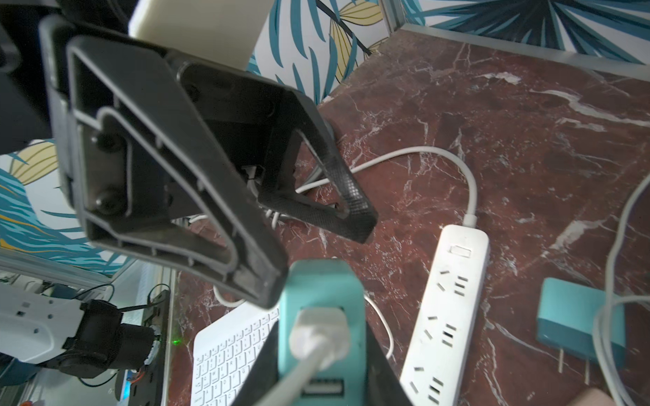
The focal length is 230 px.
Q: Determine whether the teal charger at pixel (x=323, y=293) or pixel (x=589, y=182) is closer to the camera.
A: The teal charger at pixel (x=323, y=293) is closer to the camera.
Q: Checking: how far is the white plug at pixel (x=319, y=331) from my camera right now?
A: Maybe 6.3 centimetres.
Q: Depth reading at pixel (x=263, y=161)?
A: Close to 14.3 centimetres.
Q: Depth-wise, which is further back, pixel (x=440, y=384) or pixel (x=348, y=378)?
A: Pixel (x=440, y=384) is farther.
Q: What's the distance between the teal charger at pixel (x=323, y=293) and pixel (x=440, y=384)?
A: Just about 19.3 centimetres.
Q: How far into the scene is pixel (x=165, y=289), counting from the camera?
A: Maybe 49.5 centimetres.
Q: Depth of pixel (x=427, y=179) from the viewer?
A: Depth: 31.2 centimetres.
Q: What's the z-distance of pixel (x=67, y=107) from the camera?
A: 7.3 centimetres.
